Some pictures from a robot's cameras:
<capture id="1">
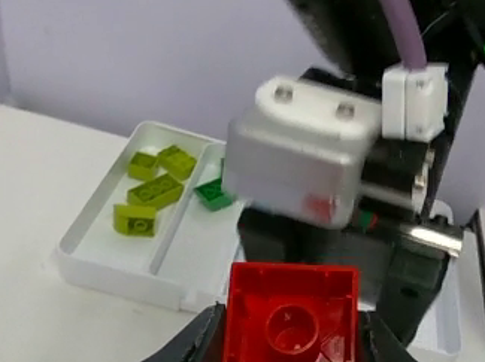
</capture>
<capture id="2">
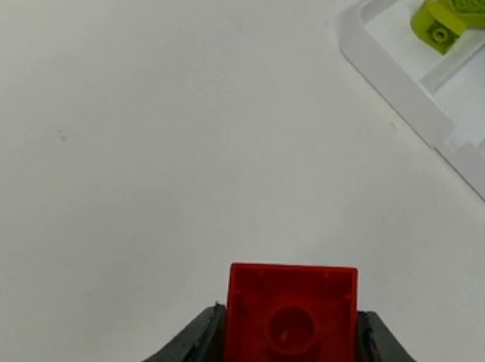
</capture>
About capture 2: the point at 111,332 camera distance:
389 mm.
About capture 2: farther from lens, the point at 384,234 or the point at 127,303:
The point at 384,234.
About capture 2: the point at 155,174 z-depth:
447 mm.
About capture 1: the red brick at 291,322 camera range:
143 mm.
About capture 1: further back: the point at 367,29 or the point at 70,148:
The point at 70,148.
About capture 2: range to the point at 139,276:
410 mm.
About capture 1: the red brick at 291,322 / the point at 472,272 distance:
679 mm.
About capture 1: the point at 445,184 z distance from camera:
837 mm.
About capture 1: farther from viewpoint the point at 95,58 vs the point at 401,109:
The point at 95,58.
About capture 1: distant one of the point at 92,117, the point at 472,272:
The point at 92,117.
